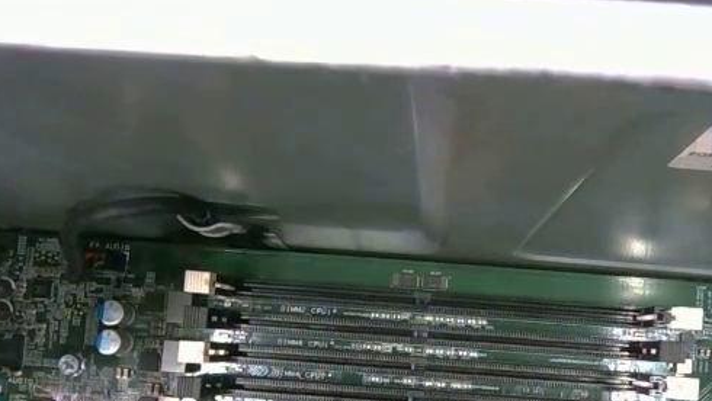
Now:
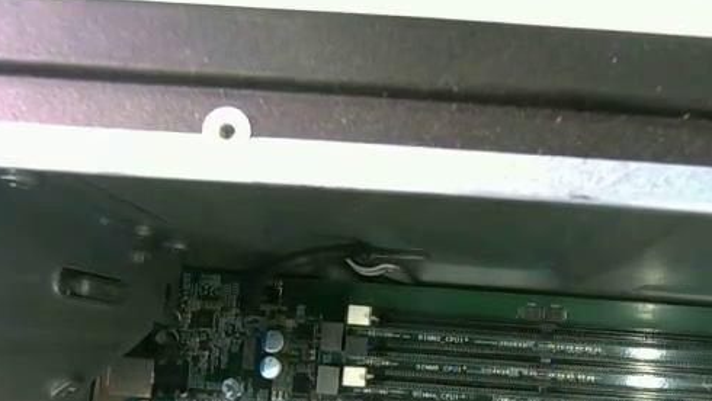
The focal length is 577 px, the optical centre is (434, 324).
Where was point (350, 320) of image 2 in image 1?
[190, 287]
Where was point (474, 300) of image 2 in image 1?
[343, 266]
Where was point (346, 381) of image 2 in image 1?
[184, 357]
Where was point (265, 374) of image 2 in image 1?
[102, 349]
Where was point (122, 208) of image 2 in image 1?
out of view
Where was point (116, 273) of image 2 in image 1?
out of view
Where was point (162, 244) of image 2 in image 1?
out of view
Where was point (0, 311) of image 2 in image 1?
out of view
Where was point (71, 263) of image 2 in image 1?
out of view
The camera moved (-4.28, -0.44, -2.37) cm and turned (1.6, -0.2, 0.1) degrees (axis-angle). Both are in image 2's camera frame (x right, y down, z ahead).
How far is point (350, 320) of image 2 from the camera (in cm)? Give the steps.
Match in image 1: (190, 287)
Lens distortion: small
Without the rotation = (190, 287) rotated by (-1.6, 0.2, -0.1) degrees = (193, 304)
Parallax in x = 193 - 350 = -157 px
Pixels from centre = 193 - 434 = -241 px
Depth = (focal length * move right - pixels from centre * move ahead) / parallax = (577 * (-4.28) - (-241) * (-2.37)) / (-157) = (-2469.56 - 571.17) / (-157) = -3040.73 / (-157) = 19.4 cm
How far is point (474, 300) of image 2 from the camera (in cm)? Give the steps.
Match in image 1: (343, 266)
Lens distortion: small
Without the rotation = (343, 266) rotated by (-1.6, 0.2, -0.1) degrees = (345, 282)
Parallax in x = 345 - 474 = -129 px
Pixels from centre = 345 - 434 = -89 px
Depth = (focal length * move right - pixels from centre * move ahead) / parallax = (577 * (-4.28) - (-89) * (-2.37)) / (-129) = (-2469.56 - 210.93) / (-129) = -2680.49 / (-129) = 20.8 cm
